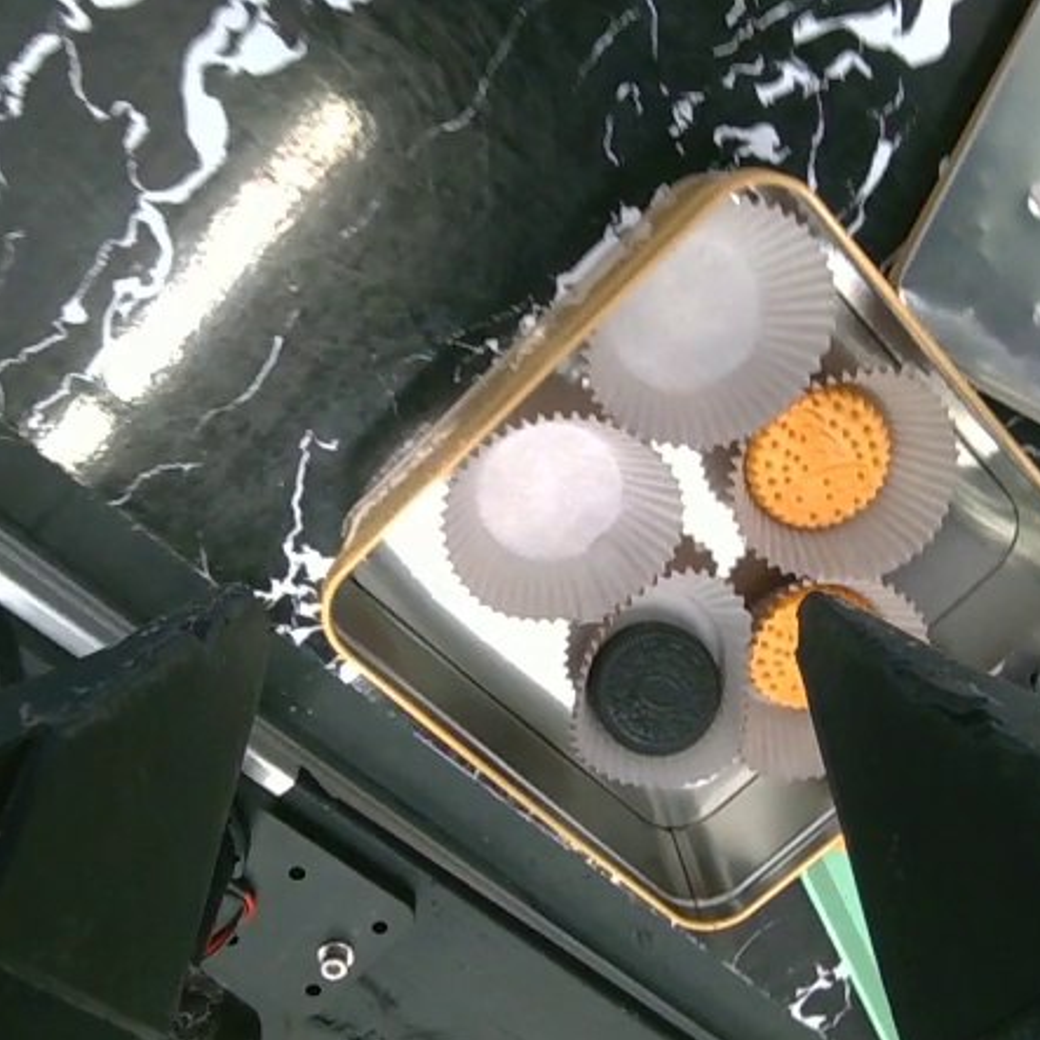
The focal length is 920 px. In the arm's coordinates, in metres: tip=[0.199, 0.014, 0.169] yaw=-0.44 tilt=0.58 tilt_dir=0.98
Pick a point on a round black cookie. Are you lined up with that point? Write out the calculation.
Round black cookie: pixel (651, 679)
Spot straight below the gripper: (495, 421)
Error right in the picture ≈ 0.053 m
Error up in the picture ≈ -0.089 m
Picture right, in the arm's axes = (cos(yaw), sin(yaw)) = (cos(-0.44), sin(-0.44)) = (0.905, -0.426)
Picture up, in the arm's axes = (-sin(yaw), cos(yaw)) = (0.426, 0.905)
Move = error right * picture right + error up * picture up = 0.053 * (0.905, -0.426) + (-0.089) * (0.426, 0.905) = (0.010, -0.103) m
New position = tip + move = (0.199, 0.014) + (0.010, -0.103) = (0.209, -0.089) m
Length of the move = sqrt(0.010^2 + (-0.103)^2) = 0.103 m
Lined up (within 0.02 m)? 0.103 >= 0.02, so no
